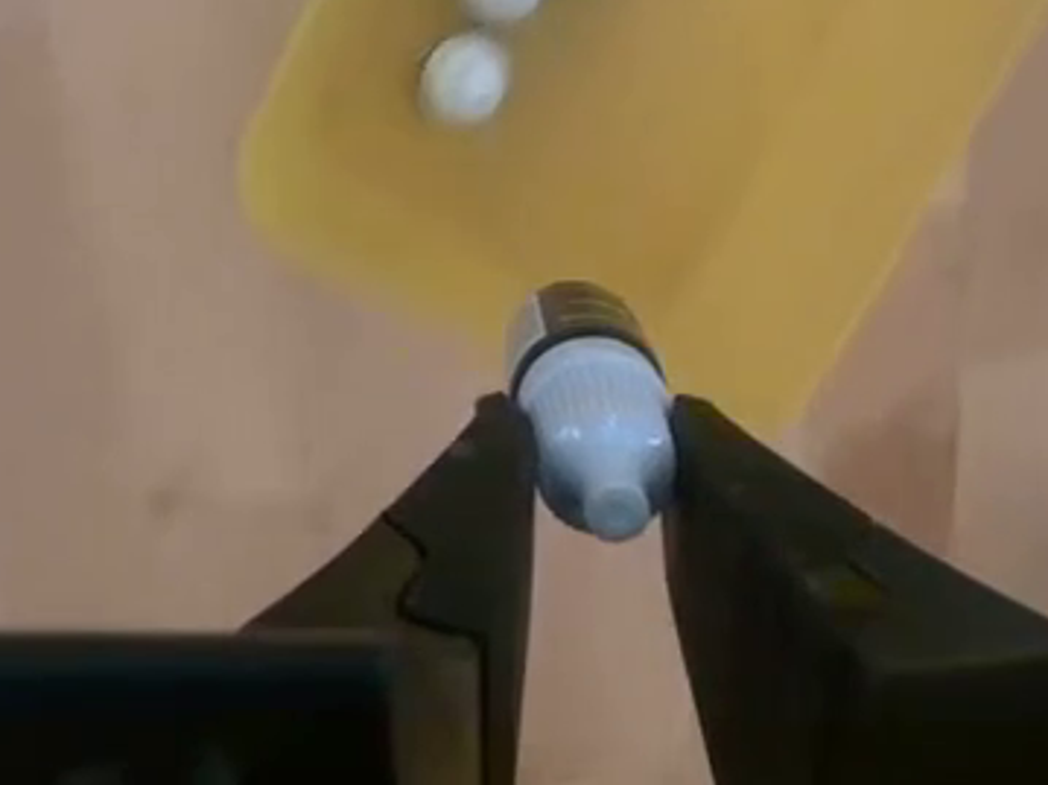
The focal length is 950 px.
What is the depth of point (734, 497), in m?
0.080
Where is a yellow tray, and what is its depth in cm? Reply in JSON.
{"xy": [766, 65], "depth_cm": 24.3}
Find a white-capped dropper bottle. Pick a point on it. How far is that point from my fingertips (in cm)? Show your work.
Where the fingertips would meet: pixel (596, 474), depth ≈ 10.9 cm
White-capped dropper bottle: pixel (591, 389), depth ≈ 10.0 cm
Ahead = object depth - fingertip depth = 10.0 - 10.9 = -0.9 cm
Right of the fingertips ≈ -0.1 cm
Down from the fingertips ≈ -1.1 cm
Distance = √(ahead² + right² + down²) = √((-0.9)² + (-0.1)² + (-1.1)²) = 1.4 cm
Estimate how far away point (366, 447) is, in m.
0.253
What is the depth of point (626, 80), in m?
0.239
